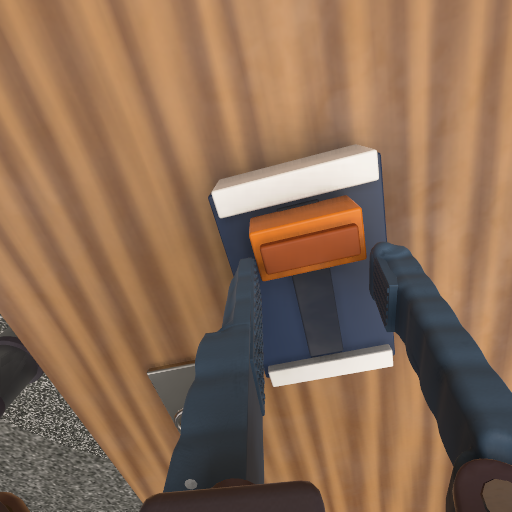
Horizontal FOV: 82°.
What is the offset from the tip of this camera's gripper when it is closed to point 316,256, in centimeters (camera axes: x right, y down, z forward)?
(3.5, -1.6, -2.3)

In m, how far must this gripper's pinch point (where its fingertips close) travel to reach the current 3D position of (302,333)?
0.083

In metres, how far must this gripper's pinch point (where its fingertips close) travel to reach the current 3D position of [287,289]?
0.043

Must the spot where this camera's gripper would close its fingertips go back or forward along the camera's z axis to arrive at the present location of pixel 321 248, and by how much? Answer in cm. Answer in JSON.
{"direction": "back", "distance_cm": 2.5}

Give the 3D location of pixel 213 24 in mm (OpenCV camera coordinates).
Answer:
(-28, -151, 193)

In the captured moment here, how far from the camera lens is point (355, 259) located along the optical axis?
18.9 centimetres

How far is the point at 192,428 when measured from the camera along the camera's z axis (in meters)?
0.092

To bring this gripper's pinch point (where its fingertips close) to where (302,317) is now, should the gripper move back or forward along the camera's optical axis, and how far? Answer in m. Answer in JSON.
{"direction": "forward", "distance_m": 0.042}

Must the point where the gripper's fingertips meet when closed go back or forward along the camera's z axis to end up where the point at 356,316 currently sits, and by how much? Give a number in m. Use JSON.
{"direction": "forward", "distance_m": 0.045}

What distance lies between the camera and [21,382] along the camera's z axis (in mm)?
675

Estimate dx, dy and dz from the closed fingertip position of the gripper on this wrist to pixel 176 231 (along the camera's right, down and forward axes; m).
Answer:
(-0.070, -0.037, 0.051)

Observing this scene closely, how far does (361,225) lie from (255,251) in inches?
2.63

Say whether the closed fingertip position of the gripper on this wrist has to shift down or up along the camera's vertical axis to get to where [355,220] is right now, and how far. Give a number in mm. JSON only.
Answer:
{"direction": "up", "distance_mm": 38}

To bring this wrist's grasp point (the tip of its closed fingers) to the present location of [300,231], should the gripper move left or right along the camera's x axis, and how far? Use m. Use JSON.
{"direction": "right", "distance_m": 0.025}

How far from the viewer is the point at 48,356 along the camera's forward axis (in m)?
0.316

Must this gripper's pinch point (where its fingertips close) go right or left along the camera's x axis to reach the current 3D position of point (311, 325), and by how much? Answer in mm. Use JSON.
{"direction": "right", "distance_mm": 45}

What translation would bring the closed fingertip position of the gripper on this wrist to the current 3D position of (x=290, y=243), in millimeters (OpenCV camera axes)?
(19, -24, -26)

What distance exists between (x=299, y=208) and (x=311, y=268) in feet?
0.139

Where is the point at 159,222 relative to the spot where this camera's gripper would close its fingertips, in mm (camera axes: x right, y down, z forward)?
(-84, -45, 48)

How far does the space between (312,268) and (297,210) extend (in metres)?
0.040
